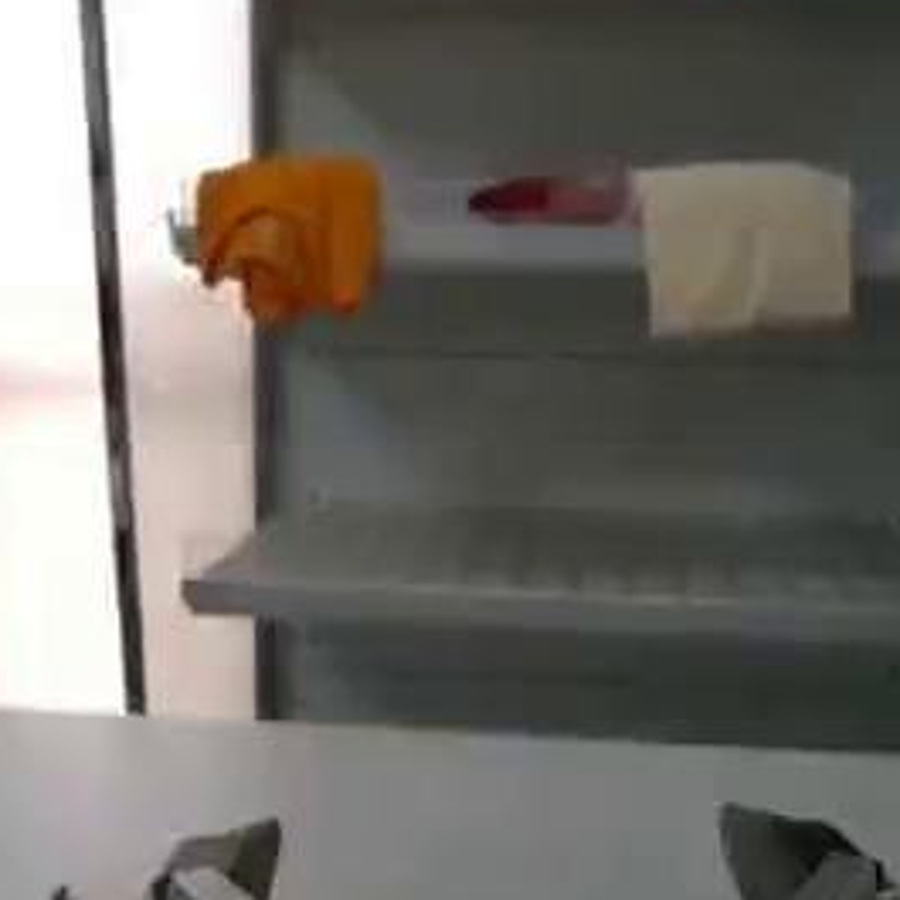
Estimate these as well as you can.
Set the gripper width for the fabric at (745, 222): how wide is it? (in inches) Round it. Around 7 in across.
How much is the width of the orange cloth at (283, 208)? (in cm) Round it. 18 cm or so.
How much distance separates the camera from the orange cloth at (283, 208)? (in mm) About 1089 mm from the camera.
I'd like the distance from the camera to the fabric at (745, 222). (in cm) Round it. Estimated at 105 cm.
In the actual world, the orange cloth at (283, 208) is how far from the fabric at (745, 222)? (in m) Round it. About 0.44 m.
